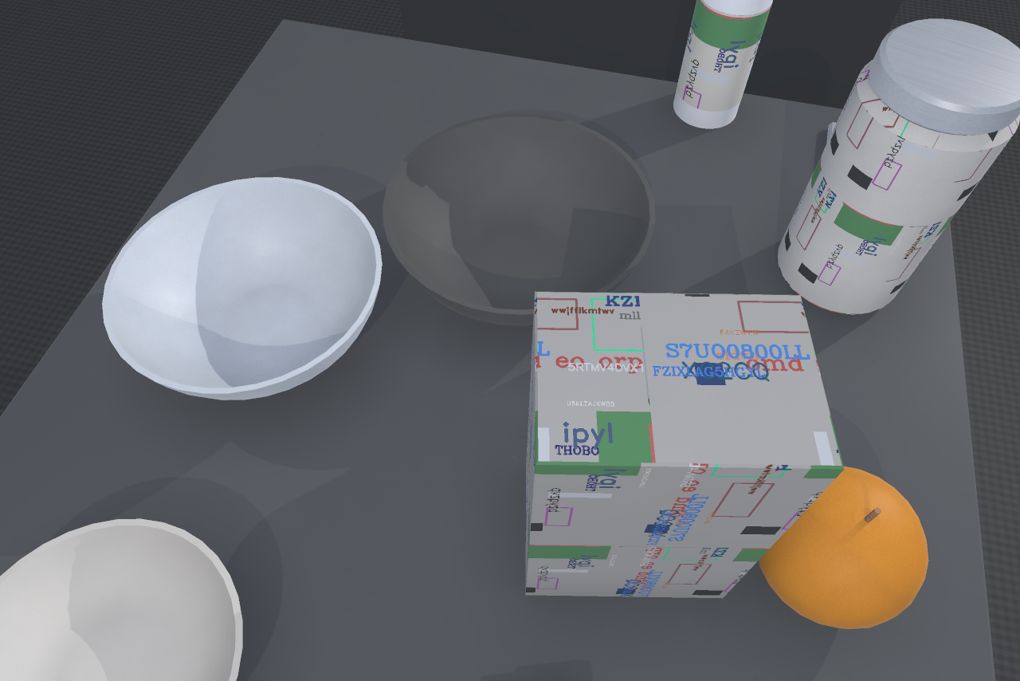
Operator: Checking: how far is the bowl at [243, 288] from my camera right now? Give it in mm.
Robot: 435mm
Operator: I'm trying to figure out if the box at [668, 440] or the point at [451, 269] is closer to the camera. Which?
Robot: The box at [668, 440]
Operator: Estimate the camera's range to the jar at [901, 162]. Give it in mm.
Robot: 335mm
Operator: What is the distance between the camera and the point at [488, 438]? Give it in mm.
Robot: 387mm
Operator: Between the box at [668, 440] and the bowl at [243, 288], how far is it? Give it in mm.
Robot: 302mm
